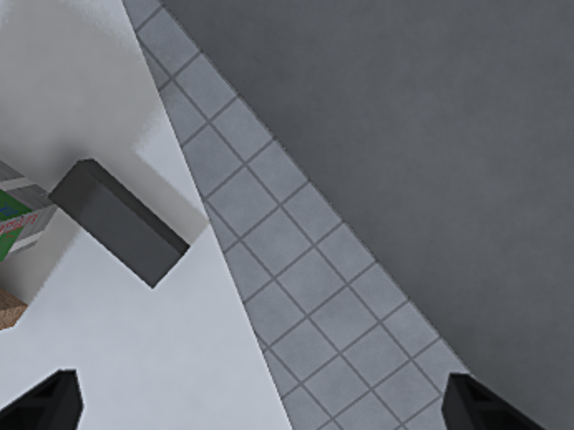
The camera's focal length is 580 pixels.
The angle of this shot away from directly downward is 8 deg.
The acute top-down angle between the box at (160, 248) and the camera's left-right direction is 44 deg.
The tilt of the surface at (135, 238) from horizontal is 0 deg.
